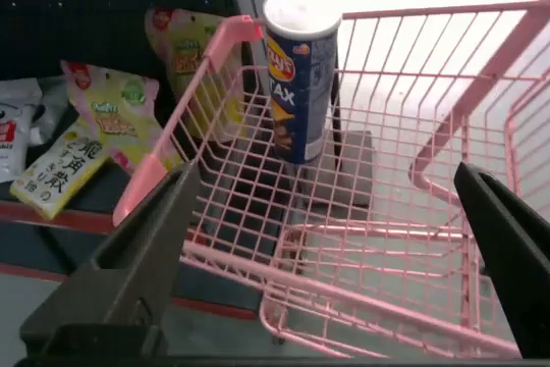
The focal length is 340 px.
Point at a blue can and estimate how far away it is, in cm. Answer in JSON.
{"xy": [303, 51], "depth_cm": 28.5}
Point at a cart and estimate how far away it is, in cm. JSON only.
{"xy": [481, 85], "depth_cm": 46.7}
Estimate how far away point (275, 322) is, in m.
0.818
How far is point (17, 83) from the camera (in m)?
0.644
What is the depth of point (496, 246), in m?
0.094
